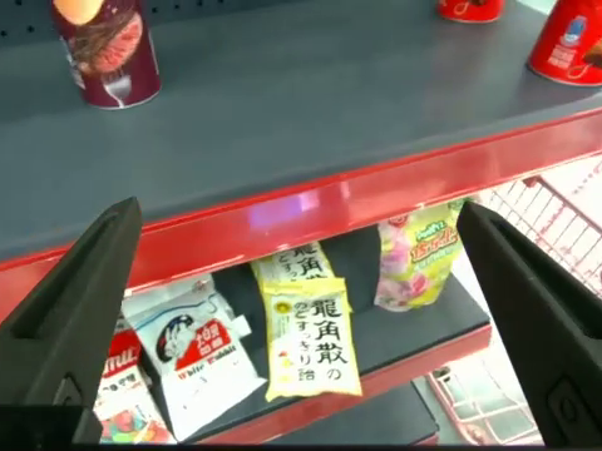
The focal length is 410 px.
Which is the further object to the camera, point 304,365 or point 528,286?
point 304,365

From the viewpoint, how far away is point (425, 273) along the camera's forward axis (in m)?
0.63

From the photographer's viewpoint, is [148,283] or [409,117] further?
[409,117]

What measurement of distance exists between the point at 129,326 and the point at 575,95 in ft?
1.93

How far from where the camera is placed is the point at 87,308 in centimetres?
8.7

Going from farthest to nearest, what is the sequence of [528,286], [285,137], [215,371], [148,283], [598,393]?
1. [215,371]
2. [285,137]
3. [148,283]
4. [528,286]
5. [598,393]

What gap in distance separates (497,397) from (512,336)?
3.849ft

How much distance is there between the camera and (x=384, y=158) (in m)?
0.28

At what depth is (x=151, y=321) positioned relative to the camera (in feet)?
1.93

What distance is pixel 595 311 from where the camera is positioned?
0.295ft

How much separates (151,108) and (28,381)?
0.29 meters

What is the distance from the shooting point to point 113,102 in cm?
31.6

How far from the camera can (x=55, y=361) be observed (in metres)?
0.07

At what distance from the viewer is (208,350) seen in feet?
1.88

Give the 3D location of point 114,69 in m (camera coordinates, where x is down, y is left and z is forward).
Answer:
(-0.116, 0.139, 0.298)

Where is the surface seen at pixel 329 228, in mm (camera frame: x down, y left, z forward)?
(2, -18, 281)

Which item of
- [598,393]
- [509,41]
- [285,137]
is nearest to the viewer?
[598,393]

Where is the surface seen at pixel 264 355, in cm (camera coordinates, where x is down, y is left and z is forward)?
(19.4, 5.6, 60.8)

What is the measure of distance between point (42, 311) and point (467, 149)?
0.29 m

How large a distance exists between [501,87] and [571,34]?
0.06m

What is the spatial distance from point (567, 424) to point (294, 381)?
51.9 cm

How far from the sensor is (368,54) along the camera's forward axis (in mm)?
395

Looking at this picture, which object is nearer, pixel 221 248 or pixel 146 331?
pixel 221 248
